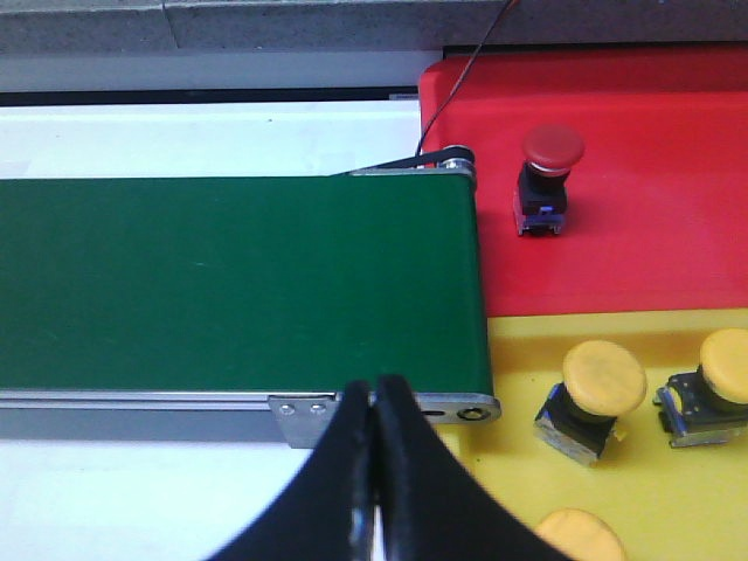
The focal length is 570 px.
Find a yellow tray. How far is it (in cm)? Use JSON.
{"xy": [673, 503], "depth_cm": 30.3}
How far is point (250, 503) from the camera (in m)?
0.321
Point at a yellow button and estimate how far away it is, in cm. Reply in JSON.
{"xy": [573, 531], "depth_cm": 23.2}
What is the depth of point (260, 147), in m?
0.492
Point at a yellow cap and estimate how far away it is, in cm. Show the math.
Position in the image: (603, 376)
Opposite edges: (563, 378), (645, 378)
Size in pixels = 645 - 563 = 82 px
Real size ~ 3.6 cm
Distance from the camera = focal length * real size / size in pixels = 570 * 3.6 / 82 = 25.0 cm
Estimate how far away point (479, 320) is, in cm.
30.1
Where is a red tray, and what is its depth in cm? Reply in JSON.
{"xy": [652, 239], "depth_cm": 40.3}
